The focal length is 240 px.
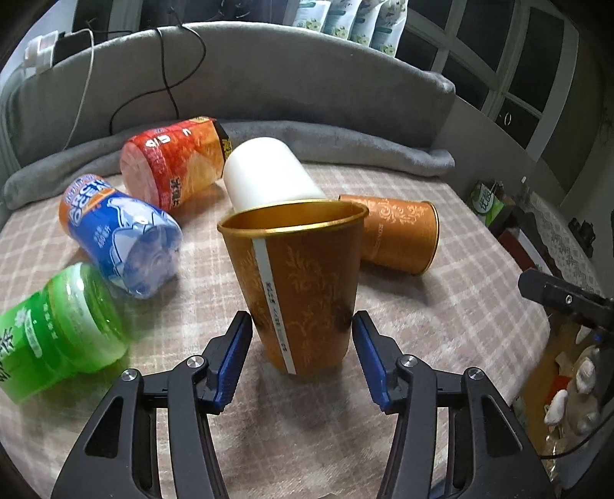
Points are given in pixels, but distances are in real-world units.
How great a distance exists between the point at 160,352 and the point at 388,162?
39.0cm

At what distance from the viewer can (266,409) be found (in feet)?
0.391

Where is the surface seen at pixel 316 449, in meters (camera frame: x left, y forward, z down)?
(-0.008, 0.106, 0.116)

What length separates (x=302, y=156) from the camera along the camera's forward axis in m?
0.315

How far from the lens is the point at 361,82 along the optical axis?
0.937ft

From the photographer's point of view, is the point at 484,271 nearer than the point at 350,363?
No

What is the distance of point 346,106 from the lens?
31.4cm

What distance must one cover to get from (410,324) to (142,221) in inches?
8.30

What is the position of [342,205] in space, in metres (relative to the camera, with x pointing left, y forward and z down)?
(-0.022, 0.123, -0.026)

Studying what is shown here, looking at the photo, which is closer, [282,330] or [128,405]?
[128,405]

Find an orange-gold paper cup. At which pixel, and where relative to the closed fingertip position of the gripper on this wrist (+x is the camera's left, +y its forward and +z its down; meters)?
(299, 284), offset (0.001, -0.044, -0.024)

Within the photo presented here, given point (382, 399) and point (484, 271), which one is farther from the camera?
point (484, 271)

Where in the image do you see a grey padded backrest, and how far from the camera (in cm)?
(307, 84), 27.2 cm

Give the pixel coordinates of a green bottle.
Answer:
(58, 330)

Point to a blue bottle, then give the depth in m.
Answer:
[119,238], 0.109 m

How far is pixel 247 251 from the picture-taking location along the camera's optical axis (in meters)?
0.085

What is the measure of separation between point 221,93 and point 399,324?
339 millimetres

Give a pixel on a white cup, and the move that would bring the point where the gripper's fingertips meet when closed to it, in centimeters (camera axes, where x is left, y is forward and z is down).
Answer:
(268,176), offset (2.4, 3.3, -9.2)

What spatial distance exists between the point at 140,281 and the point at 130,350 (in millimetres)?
50

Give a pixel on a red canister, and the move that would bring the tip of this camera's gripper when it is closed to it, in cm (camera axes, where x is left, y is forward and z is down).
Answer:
(172,161), offset (10.7, 3.2, -11.2)

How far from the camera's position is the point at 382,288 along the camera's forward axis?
19.9 cm

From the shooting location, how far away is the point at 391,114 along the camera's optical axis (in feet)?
1.119

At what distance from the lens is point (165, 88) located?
0.688ft
